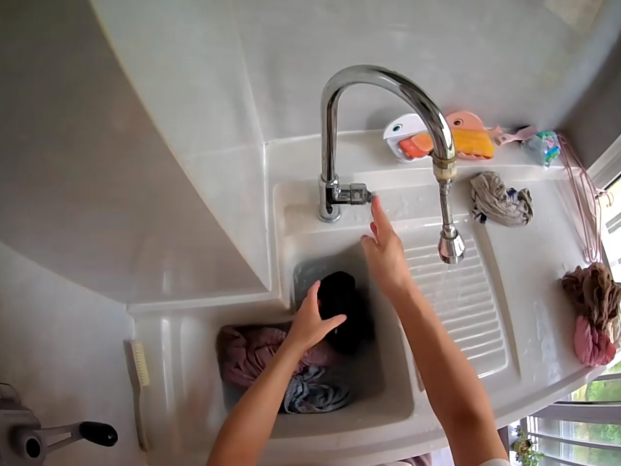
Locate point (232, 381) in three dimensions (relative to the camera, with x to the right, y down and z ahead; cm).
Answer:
(-18.0, 33.2, 61.0)

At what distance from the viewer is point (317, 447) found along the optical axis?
443 millimetres

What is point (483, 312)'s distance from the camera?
1.742ft

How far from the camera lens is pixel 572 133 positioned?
63.2 cm

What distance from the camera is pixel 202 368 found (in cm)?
55.4

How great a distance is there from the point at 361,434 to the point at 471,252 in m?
0.436

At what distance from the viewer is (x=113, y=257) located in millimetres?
526

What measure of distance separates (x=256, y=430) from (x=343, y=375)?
1.014 feet

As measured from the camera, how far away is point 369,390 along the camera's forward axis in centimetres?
59.7

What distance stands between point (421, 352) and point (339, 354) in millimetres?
311

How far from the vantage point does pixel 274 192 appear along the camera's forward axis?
2.036 ft

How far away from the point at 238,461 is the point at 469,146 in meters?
0.730

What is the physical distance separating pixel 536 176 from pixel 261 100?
2.215ft

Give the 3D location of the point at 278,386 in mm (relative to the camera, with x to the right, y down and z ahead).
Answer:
(-56, 249, 451)

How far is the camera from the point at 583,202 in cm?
59.8

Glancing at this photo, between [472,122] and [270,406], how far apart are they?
71.2 centimetres

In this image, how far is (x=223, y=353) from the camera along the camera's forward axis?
64.0cm

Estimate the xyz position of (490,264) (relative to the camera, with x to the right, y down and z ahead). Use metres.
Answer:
(0.390, 0.065, 0.574)
